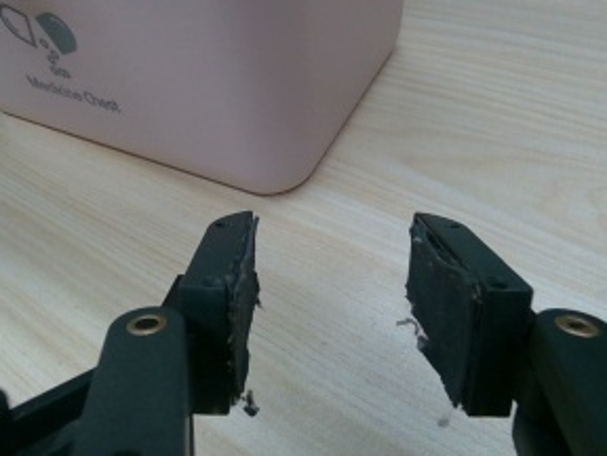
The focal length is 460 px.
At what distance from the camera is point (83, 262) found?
183mm

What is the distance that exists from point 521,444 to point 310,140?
0.137 meters

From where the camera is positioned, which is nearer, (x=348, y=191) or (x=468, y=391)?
(x=468, y=391)

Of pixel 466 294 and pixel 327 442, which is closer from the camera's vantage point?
pixel 466 294

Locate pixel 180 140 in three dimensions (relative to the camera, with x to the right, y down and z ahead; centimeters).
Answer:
(-5.1, -3.6, 18.8)

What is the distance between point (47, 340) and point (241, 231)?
114mm

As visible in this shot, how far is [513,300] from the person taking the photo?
0.237 feet

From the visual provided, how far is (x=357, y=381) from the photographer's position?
0.480 feet

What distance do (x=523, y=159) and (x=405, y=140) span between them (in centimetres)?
5.1

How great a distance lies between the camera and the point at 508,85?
0.234 meters

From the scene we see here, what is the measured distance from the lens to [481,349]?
0.075 metres

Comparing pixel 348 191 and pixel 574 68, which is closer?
pixel 348 191

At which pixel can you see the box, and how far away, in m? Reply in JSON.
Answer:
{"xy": [194, 62], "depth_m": 0.150}

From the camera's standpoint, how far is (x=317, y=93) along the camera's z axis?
0.580 feet

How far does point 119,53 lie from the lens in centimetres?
16.3

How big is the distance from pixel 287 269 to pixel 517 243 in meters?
0.087

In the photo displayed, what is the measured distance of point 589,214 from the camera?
18.0 cm

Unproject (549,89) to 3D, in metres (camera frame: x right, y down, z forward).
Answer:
(0.122, -0.069, 0.229)
